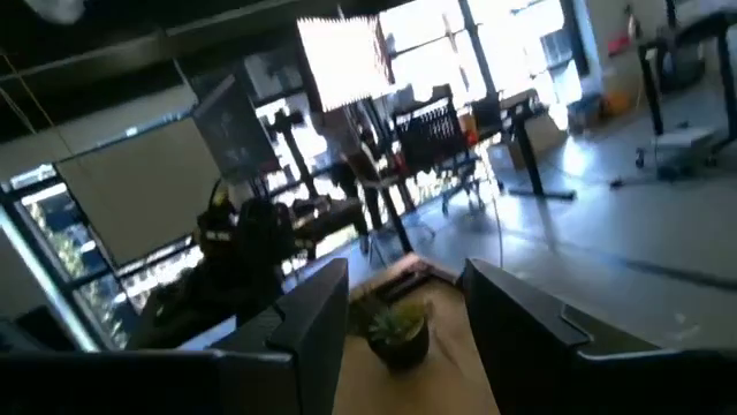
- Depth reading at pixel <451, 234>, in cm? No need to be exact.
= 328
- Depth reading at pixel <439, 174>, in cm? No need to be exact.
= 391
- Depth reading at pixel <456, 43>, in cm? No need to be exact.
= 384
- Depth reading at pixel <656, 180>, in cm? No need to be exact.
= 282
